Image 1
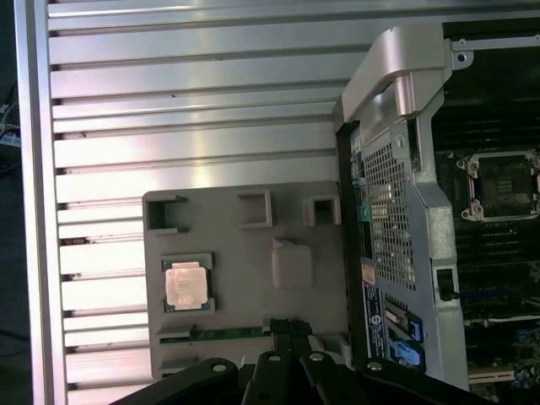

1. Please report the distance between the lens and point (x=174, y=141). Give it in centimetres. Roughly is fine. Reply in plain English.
Point (x=174, y=141) is at a depth of 38 centimeters.
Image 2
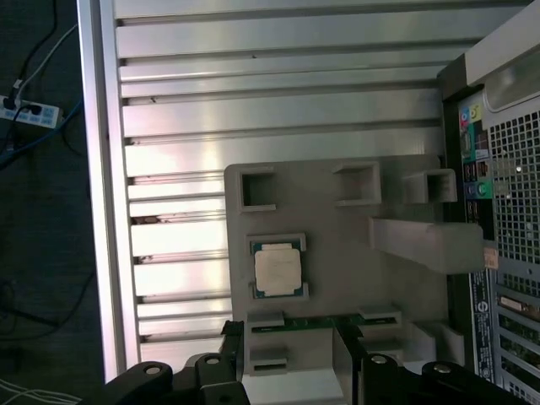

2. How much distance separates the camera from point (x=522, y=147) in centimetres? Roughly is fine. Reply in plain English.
The distance from the camera to point (x=522, y=147) comes out to 25 centimeters.
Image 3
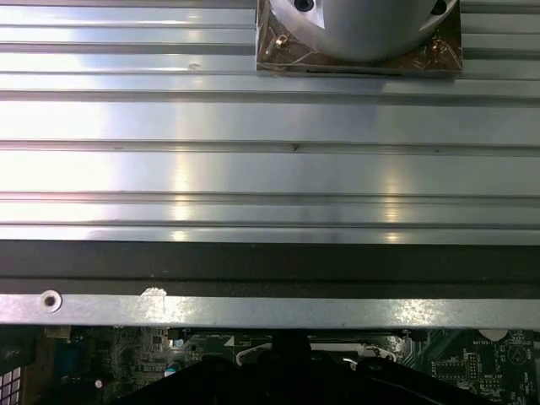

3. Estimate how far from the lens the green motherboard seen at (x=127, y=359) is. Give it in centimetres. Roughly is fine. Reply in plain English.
The camera sees the green motherboard seen at (x=127, y=359) at a depth of 22 centimeters.
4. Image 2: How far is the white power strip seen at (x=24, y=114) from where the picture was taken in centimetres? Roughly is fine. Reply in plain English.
The camera is separated from the white power strip seen at (x=24, y=114) by 112 centimeters.
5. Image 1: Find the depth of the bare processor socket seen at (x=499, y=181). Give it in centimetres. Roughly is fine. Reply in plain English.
The distance from the camera to the bare processor socket seen at (x=499, y=181) comes out to 36 centimeters.
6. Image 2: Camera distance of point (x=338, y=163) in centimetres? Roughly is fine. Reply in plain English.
The distance between the lens and point (x=338, y=163) is 33 centimeters.
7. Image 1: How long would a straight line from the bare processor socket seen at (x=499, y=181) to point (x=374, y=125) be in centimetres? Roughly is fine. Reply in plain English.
The distance from the bare processor socket seen at (x=499, y=181) to point (x=374, y=125) is 18 centimeters.
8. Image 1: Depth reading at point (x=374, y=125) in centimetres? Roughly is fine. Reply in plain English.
Point (x=374, y=125) is at a depth of 29 centimeters.
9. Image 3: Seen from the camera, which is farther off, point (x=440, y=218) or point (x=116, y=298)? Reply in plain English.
Comparing how far point (x=440, y=218) and point (x=116, y=298) are from the camera, the farther is point (x=440, y=218).
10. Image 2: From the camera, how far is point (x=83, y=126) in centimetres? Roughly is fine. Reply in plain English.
Point (x=83, y=126) lies at roughly 113 centimeters from the camera.
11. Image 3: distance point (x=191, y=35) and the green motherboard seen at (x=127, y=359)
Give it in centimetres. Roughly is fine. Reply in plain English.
From point (x=191, y=35) to the green motherboard seen at (x=127, y=359) it is 25 centimeters.
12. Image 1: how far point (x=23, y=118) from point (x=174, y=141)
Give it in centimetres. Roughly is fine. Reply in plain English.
The Euclidean distance from point (x=23, y=118) to point (x=174, y=141) measures 17 centimeters.
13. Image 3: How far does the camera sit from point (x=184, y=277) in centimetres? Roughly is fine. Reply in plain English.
Point (x=184, y=277) sits 7 centimeters from the camera.
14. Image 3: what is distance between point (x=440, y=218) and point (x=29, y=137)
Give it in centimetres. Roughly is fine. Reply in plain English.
Point (x=440, y=218) and point (x=29, y=137) are 32 centimeters apart.
